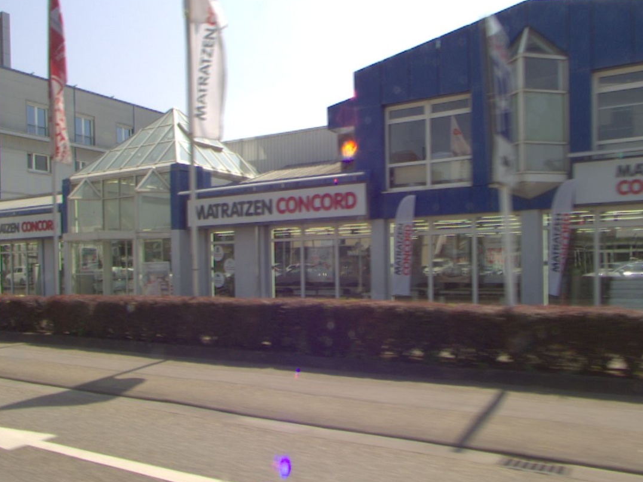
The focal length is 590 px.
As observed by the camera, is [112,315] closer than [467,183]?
Yes

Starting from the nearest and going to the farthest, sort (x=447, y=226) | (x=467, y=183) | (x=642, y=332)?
(x=642, y=332), (x=467, y=183), (x=447, y=226)

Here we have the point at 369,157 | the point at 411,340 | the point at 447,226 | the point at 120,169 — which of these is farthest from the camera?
the point at 120,169

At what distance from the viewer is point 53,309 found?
11518mm

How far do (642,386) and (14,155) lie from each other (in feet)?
134

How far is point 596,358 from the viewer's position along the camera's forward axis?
668 centimetres

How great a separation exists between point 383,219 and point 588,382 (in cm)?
981

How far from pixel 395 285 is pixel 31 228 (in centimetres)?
1528

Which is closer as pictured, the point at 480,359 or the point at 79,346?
the point at 480,359

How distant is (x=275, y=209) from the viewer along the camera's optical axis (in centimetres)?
1724

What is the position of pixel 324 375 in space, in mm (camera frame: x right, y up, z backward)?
(39, -1726, -7734)

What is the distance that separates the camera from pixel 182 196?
19.0 m

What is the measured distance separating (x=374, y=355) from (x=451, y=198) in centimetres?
791

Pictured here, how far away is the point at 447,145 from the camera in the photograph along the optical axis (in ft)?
62.5

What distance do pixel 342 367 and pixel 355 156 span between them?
35.3 feet

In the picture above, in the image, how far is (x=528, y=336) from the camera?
7.01 metres

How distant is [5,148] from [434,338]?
38412 mm

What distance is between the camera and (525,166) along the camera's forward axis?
1347cm

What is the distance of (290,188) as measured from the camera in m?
16.9

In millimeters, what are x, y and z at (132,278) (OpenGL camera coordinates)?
(-7291, -1373, -22425)

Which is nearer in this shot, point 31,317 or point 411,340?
point 411,340

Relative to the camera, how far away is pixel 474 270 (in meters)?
14.9

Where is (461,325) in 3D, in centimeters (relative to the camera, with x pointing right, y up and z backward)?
(177, -103, -743)
